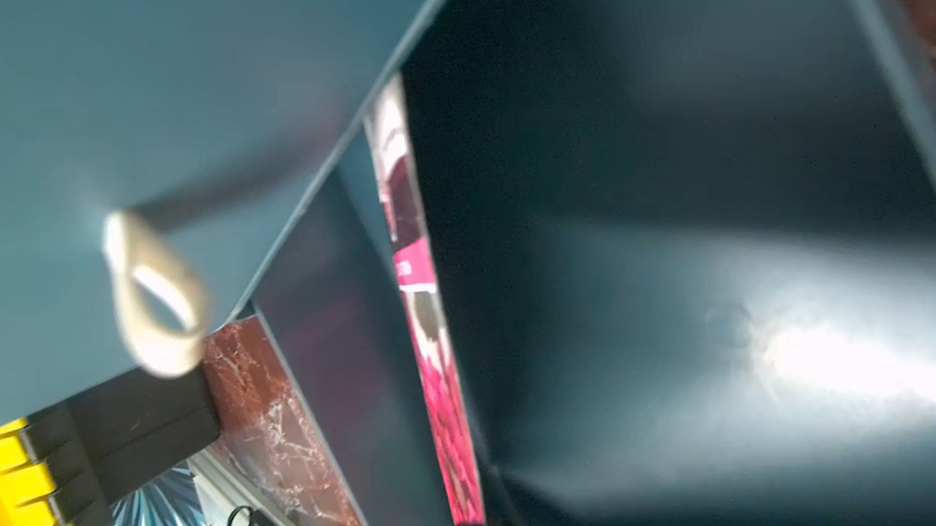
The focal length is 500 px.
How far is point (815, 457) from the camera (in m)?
0.132
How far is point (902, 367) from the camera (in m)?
0.114
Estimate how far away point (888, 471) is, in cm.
12.1
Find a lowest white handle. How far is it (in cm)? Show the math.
Position in the image: (142, 263)
Edges: (145, 222), (176, 376)
Span in pixels = sqrt((176 - 145)^2 + (376 - 222)^2) = 157 px
Actual span ≈ 2.3 cm
Distance from the camera = focal length * actual span / span in pixels = 500 * 2.3 / 157 = 7.3 cm
